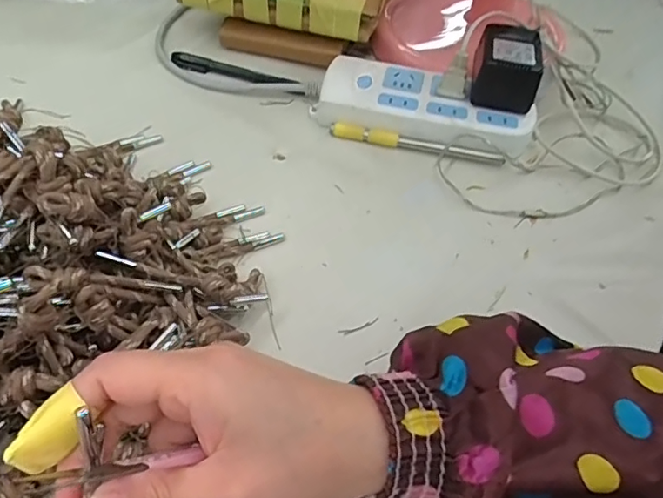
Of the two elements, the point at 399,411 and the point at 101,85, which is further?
the point at 101,85

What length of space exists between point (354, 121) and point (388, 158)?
46 millimetres

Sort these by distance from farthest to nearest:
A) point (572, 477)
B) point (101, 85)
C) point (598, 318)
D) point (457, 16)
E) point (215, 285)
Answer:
1. point (457, 16)
2. point (101, 85)
3. point (598, 318)
4. point (215, 285)
5. point (572, 477)

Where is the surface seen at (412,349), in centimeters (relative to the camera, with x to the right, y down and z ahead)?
(3.7, 4.6, 25.0)

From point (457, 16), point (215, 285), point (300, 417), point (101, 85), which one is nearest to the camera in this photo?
point (300, 417)

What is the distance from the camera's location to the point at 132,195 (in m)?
0.354

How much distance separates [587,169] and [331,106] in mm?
221

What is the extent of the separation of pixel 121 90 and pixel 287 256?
0.788 feet

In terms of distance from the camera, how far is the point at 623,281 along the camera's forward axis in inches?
14.96

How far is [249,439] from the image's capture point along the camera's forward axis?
19.1 cm

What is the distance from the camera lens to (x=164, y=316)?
1.037ft

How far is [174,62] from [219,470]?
433 millimetres

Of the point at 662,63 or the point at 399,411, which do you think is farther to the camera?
the point at 662,63

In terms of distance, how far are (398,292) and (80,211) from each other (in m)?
0.207

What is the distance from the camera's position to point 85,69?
0.508m

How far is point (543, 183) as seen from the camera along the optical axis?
1.483 ft

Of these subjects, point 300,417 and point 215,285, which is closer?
point 300,417

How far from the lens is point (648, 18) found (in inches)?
26.95

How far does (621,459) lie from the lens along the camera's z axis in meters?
0.228

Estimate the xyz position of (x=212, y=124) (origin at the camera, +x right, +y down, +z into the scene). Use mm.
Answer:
(-102, -106, 467)

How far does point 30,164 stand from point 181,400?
0.189 metres

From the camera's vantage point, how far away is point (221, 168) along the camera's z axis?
17.36 inches

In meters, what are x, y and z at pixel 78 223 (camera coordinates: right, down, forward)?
(-0.140, -0.014, 0.302)
